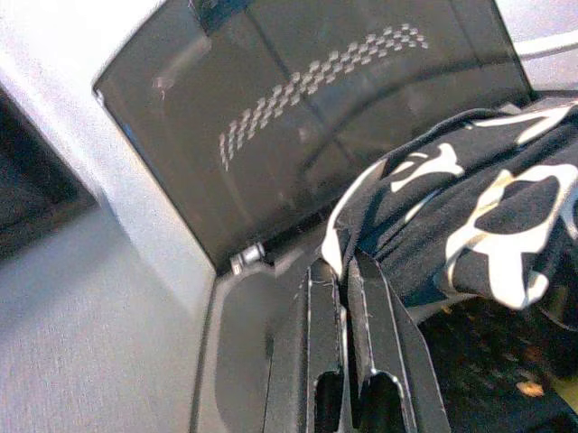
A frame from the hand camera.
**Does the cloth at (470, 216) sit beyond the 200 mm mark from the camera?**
no

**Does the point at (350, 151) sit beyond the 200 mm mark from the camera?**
yes

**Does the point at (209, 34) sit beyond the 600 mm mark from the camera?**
no

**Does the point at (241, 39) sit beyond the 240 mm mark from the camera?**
yes

